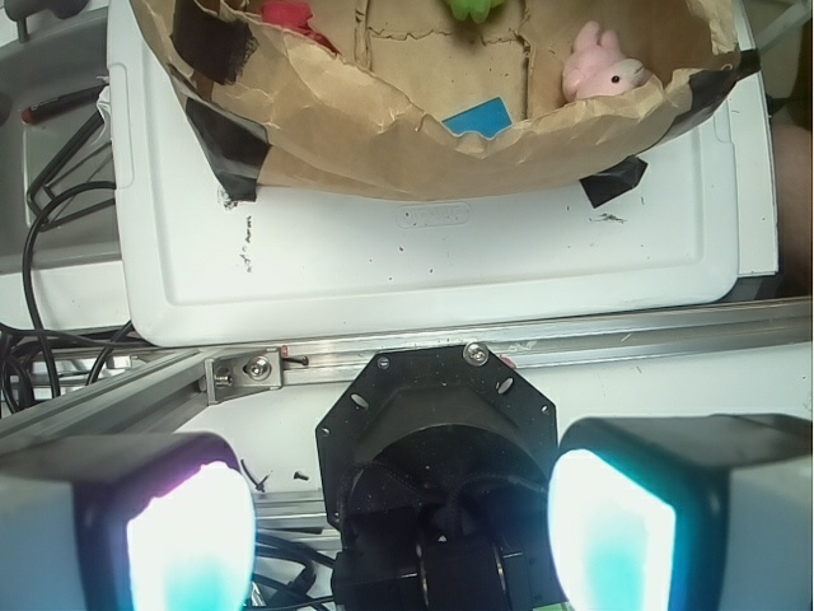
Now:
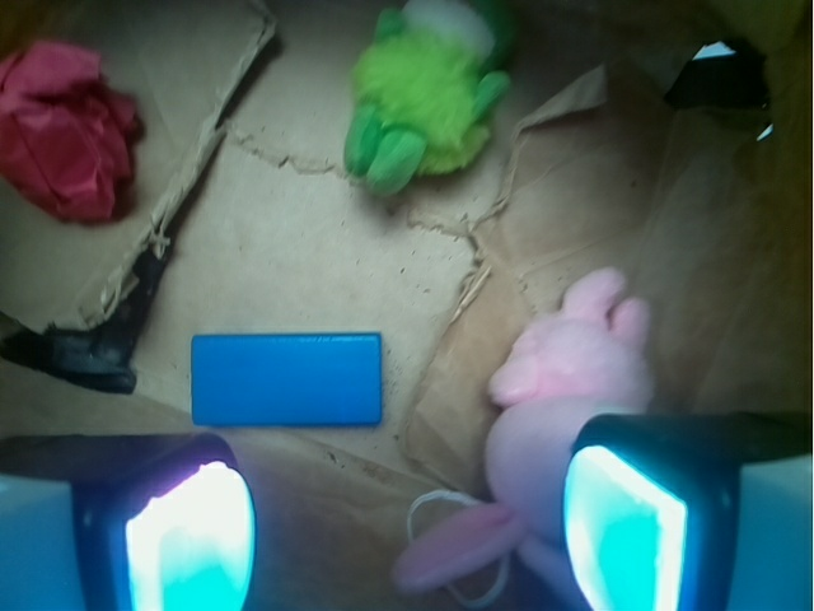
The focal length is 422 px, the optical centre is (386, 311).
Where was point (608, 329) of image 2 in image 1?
[601, 47]
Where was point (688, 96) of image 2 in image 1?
out of view
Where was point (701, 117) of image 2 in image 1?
out of view
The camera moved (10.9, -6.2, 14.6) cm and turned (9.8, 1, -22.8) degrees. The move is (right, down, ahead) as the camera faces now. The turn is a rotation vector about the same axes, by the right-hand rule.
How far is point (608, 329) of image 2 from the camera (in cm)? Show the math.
Match in image 1: (601, 47)
Lens distortion: too large to triangulate
Depth ≈ 13.2 cm
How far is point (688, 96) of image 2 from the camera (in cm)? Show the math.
Match in image 1: out of view, so can't triangulate
Depth ≈ 13.5 cm
